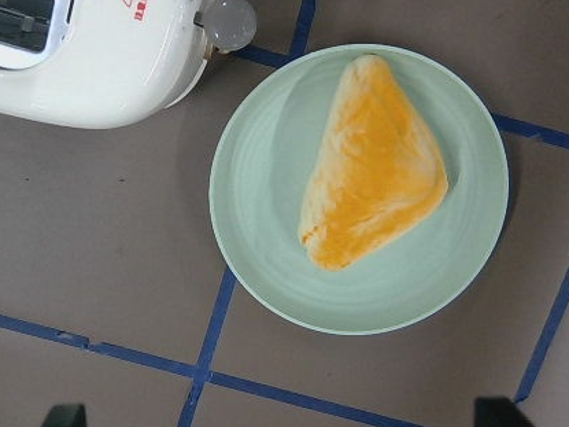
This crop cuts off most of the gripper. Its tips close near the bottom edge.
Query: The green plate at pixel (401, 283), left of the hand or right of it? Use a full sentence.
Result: Relative to the end effector, the green plate falls on the right.
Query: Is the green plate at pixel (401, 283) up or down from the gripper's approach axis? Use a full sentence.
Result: For pointing at the green plate at pixel (401, 283), the required vertical shift in the tool frame is down.
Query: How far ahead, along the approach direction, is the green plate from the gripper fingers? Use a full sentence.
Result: Only counting the approach direction, the green plate is forward of the fingertip plane by 28.8 cm.
